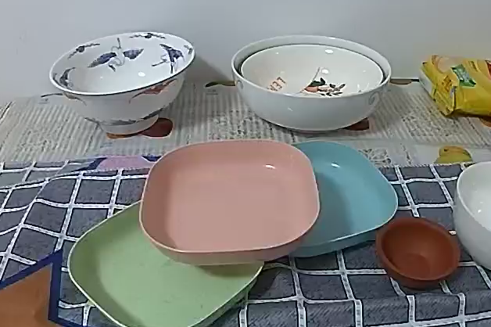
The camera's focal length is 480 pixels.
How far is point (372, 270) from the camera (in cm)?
40.9
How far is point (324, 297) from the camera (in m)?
0.372
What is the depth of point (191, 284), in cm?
38.2
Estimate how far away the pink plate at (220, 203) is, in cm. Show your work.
True size ≈ 14.5 cm
Edge pixels: (141, 207), (318, 198)
Size in the image = √((318 − 141)² + (207 − 198)²) = 177 px
Distance = focal length × true size / size in the image = 480 × 14.5 / 177 = 39.3 cm
